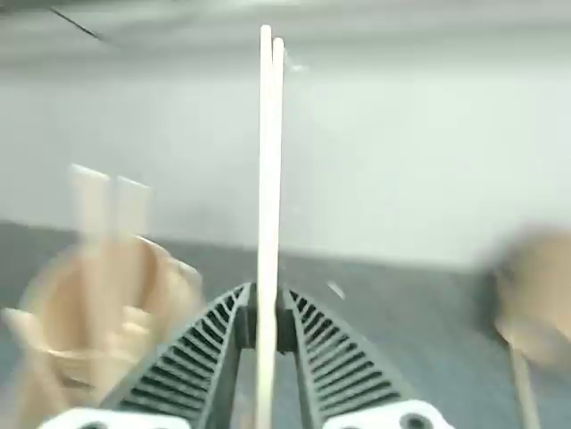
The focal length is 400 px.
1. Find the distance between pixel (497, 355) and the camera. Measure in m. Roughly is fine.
Roughly 0.34 m from the viewpoint.
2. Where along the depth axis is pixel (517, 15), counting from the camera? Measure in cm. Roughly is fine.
The camera is 26 cm from pixel (517, 15).
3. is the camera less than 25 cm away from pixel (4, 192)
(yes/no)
no
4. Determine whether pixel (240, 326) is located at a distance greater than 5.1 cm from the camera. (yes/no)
yes
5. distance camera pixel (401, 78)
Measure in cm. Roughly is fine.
Around 31 cm.
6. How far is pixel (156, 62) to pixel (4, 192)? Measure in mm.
355 mm or so.
